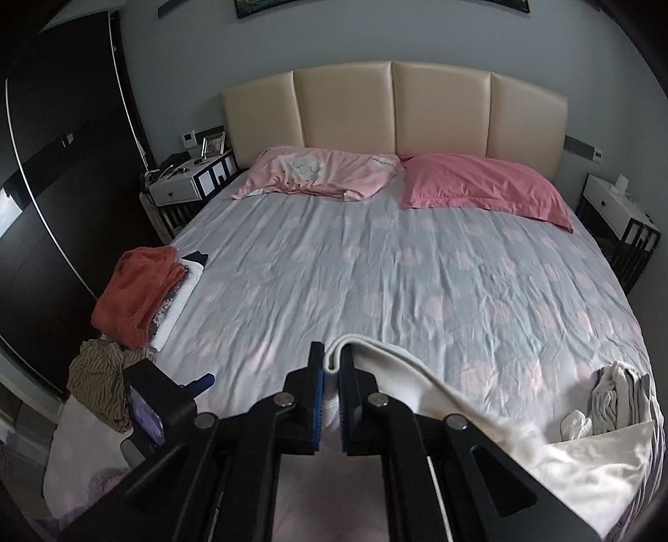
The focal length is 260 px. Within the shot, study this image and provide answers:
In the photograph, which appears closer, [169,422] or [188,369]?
[169,422]

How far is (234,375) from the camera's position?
1.577 ft

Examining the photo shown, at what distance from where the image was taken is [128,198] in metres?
1.308

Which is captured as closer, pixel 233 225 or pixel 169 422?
pixel 169 422

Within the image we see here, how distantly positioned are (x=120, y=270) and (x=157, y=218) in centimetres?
116.0

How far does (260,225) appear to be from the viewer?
87.8cm

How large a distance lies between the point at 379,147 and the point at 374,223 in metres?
0.581

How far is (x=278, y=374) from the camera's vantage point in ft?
1.569

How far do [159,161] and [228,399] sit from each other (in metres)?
1.945

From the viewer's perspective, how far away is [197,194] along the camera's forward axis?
1.189 meters

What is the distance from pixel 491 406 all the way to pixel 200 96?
1.915 meters

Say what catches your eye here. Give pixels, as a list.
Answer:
- white garment (480, 421)

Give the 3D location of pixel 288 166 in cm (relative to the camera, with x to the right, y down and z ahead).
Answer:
(-19.3, -52.4, 107.1)

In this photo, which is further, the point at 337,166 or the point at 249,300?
the point at 337,166

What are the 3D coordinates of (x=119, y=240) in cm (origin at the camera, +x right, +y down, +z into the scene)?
(-143.4, -27.6, 127.8)

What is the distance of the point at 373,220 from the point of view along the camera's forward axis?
81.3 centimetres

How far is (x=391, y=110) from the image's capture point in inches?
38.41

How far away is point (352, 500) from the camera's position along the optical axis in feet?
0.953
